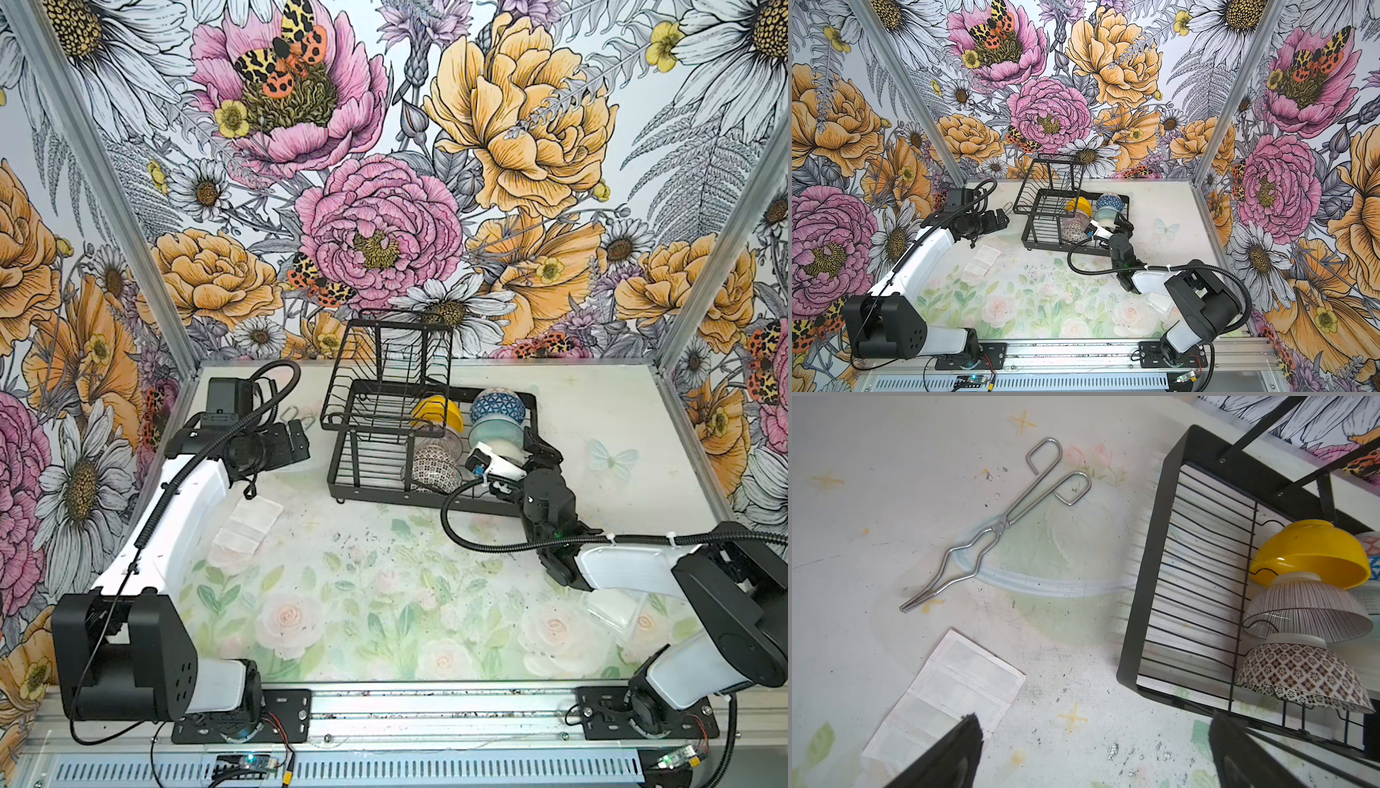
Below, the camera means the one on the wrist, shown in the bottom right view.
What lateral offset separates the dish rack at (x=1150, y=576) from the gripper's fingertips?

right 0.060 meters

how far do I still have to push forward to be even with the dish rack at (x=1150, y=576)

0.175 meters

